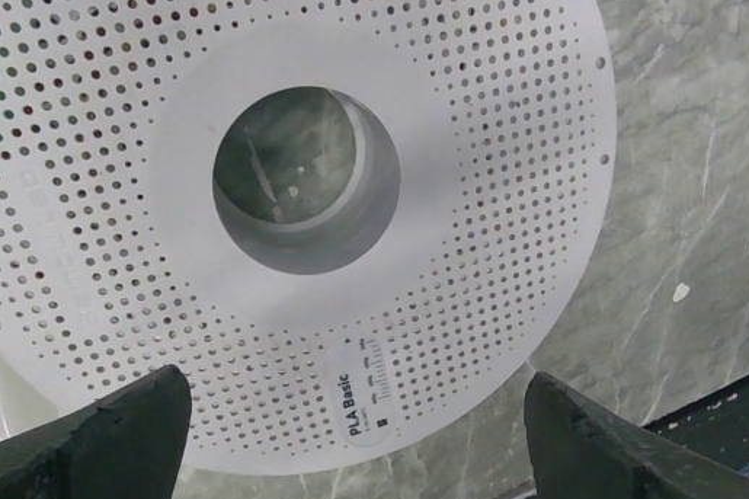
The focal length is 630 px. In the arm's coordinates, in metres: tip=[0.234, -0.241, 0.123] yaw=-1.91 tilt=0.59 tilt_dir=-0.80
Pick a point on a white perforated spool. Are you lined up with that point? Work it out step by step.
White perforated spool: pixel (98, 56)
Going straight down, the gripper lands at: (315, 303)
Gap right in the image: about -0.052 m
Gap up in the image: about 0.071 m
Image right, in the arm's axes = (cos(yaw), sin(yaw)) = (cos(-1.91), sin(-1.91)) = (-0.333, -0.943)
Image up, in the arm's axes = (-sin(yaw), cos(yaw)) = (0.943, -0.333)
Move = gap right * image right + gap up * image up = -0.052 * (-0.333, -0.943) + 0.071 * (0.943, -0.333) = (0.084, 0.025) m
Target = tip + move = (0.234, -0.241) + (0.084, 0.025) = (0.318, -0.216) m
Distance to move = sqrt(0.084^2 + 0.025^2) = 0.088 m
Lined up (within 0.02 m)? 0.088 >= 0.02, so no
